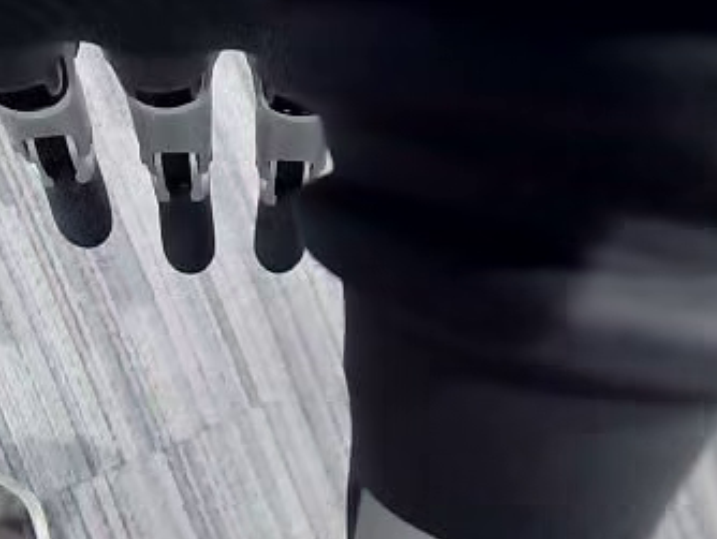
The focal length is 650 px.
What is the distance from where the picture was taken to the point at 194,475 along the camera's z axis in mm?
450

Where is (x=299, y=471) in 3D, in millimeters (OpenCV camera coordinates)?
(-48, 161, 498)

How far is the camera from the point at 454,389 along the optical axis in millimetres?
60

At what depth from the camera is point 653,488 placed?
0.203 ft

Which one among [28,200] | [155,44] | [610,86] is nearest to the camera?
[610,86]

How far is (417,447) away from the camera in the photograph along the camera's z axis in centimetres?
6.4

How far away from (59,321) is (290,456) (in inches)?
7.96

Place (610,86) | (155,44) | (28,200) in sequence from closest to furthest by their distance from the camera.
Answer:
(610,86), (155,44), (28,200)

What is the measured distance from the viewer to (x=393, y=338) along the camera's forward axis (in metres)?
0.061

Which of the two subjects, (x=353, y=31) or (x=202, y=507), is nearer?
(x=353, y=31)

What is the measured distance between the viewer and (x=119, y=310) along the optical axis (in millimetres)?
457

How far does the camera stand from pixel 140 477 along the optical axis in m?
0.428

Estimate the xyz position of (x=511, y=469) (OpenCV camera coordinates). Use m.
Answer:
(0.014, 0.019, 0.061)

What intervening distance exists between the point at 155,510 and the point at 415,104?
1.453 ft

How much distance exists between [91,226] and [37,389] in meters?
0.297

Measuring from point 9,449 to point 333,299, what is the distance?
0.935 feet

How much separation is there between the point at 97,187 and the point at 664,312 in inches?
5.44

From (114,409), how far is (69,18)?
0.408 meters

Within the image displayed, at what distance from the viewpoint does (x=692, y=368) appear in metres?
0.055

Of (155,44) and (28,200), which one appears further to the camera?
(28,200)

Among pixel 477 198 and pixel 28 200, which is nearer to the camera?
pixel 477 198

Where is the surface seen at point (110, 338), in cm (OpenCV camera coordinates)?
(-17.8, 4.9, 44.7)

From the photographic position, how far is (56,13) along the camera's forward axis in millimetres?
69
